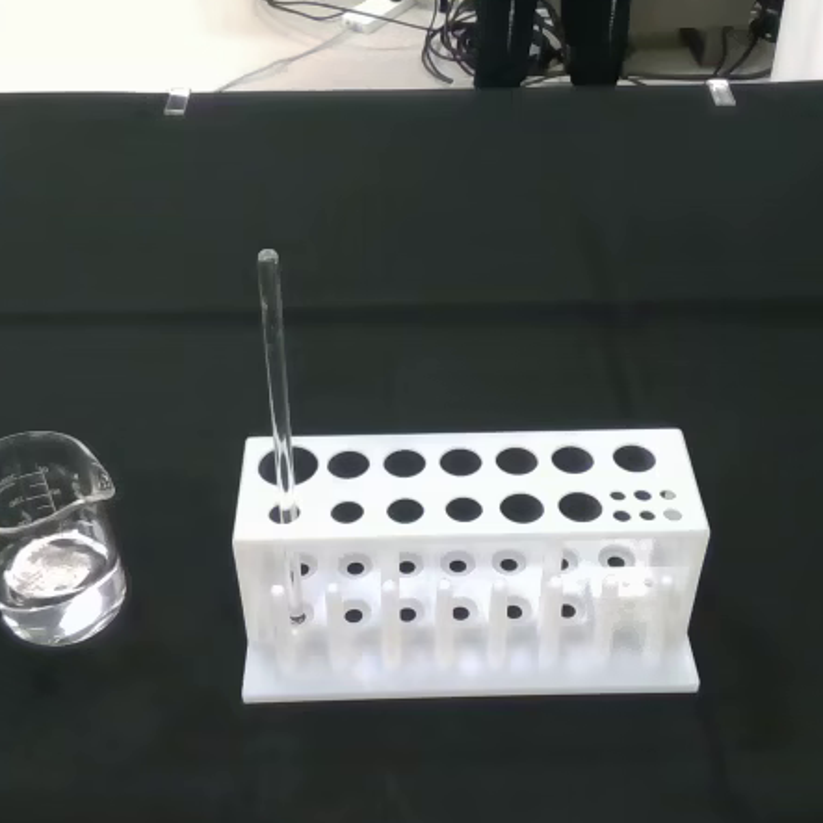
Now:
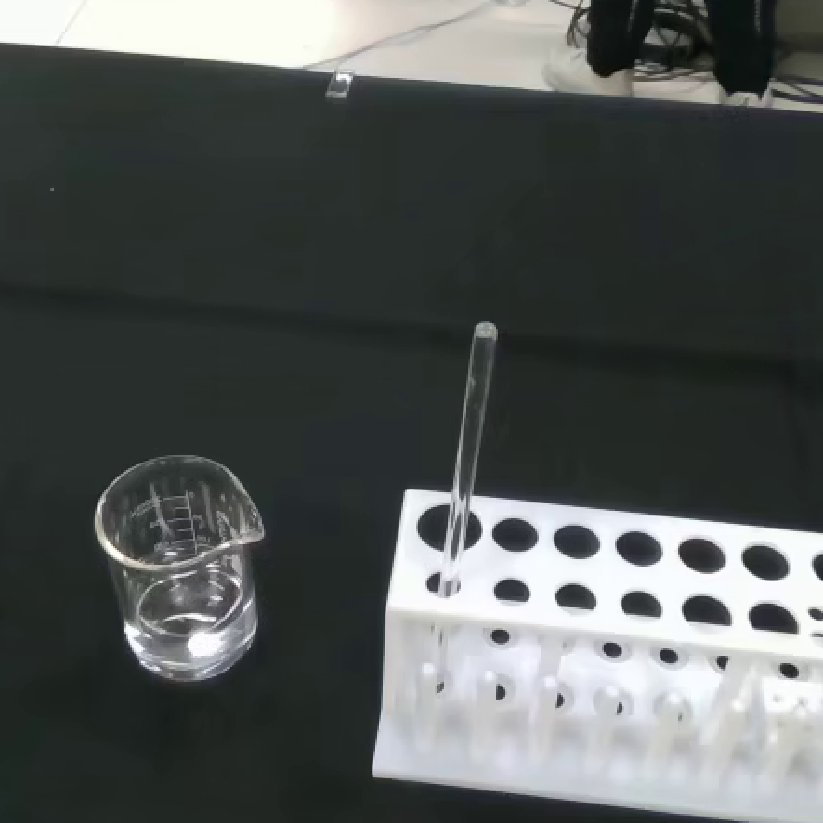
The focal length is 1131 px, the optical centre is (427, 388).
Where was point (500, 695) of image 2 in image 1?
[357, 618]
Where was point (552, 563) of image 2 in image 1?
[383, 484]
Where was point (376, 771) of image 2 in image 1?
[246, 699]
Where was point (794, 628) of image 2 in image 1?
[598, 510]
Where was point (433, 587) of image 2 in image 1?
[275, 518]
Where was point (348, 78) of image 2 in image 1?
[185, 95]
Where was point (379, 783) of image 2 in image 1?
[249, 708]
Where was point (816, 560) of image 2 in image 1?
[616, 452]
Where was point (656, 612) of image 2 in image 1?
[477, 512]
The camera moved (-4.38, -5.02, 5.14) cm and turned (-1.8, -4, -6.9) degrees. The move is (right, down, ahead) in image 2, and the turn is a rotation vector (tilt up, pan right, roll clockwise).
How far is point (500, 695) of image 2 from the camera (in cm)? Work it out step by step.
Match in image 1: (357, 618)
Lens distortion: small
With the camera's turn undone = (357, 618) rotated by (1.8, 4, 6.9) degrees = (411, 575)
Disparity in y = 575 - 695 = -120 px
Pixels from centre = 575 - 388 = 187 px
Depth = (focal length * move down - pixels from centre * move ahead) / disparity = (1131 * (-5.02) - 187 * 5.14) / (-120) = (-5677.62 - 961.18) / (-120) = -6638.8 / (-120) = 55.3 cm
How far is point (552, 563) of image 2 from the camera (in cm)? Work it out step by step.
Match in image 1: (383, 484)
Lens distortion: small
With the camera's turn undone = (383, 484) rotated by (1.8, 4, 6.9) degrees = (453, 447)
Disparity in y = 447 - 563 = -116 px
Pixels from centre = 447 - 388 = 59 px
Depth = (focal length * move down - pixels from centre * move ahead) / disparity = (1131 * (-5.02) - 59 * 5.14) / (-116) = (-5677.62 - 303.26) / (-116) = -5980.88 / (-116) = 51.6 cm
